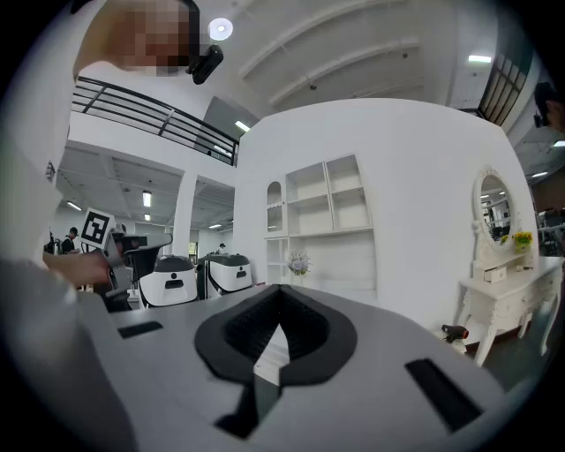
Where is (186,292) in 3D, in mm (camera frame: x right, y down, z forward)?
(-871, 645, 982)

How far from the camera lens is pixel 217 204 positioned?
3.723 m

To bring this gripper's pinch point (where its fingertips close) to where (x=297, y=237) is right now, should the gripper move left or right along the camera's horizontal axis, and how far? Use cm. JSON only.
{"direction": "right", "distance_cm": 16.4}

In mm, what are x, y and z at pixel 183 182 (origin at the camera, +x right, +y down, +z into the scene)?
(-1535, -623, 1750)

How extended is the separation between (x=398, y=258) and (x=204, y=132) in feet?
11.563

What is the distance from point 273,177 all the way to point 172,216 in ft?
17.085

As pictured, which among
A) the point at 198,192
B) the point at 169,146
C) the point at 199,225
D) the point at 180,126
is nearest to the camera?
the point at 169,146

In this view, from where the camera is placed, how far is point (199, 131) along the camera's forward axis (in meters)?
2.178

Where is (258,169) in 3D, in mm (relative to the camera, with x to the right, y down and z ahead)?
(-380, -858, 2041)

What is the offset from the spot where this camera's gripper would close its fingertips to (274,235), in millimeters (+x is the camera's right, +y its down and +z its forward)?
(-68, 72, 1167)

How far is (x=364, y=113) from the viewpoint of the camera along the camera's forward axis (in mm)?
1102

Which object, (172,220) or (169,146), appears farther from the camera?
(172,220)

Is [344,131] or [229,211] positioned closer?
[344,131]

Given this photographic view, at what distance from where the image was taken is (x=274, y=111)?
420.6 centimetres

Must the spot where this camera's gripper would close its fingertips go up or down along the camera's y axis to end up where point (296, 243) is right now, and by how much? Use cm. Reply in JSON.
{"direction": "down", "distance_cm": 15.2}

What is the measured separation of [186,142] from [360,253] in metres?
3.272

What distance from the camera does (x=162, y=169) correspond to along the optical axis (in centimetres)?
161.8

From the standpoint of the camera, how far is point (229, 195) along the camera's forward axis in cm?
308.0

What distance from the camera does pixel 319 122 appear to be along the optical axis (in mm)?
1450

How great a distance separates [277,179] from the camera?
135.2cm

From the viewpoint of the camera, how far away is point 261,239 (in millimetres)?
1761

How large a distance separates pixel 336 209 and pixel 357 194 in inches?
8.66

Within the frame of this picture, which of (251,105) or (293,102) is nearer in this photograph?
(251,105)

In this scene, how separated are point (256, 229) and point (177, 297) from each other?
1.248m

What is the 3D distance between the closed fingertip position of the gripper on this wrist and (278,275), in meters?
1.386

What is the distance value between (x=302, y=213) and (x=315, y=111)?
146.7cm

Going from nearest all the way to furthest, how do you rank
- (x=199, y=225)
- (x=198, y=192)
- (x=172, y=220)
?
1. (x=198, y=192)
2. (x=172, y=220)
3. (x=199, y=225)
